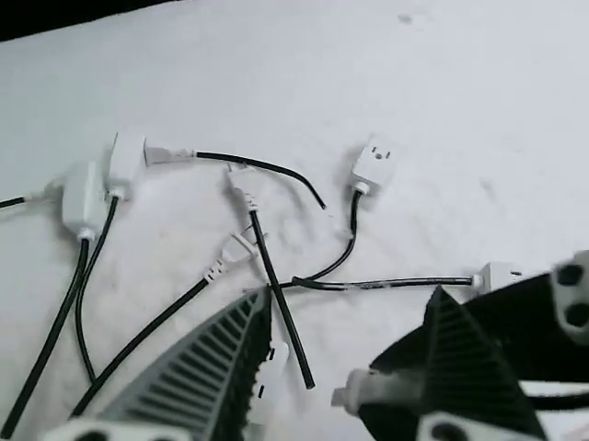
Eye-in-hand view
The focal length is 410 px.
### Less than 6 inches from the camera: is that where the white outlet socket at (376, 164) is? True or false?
false

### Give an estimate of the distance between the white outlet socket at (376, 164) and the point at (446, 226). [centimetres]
7 centimetres

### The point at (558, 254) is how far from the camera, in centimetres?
31 centimetres

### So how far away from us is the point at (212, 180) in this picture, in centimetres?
33 centimetres

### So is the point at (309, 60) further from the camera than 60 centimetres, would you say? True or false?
false

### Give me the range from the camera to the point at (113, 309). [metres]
0.28 metres

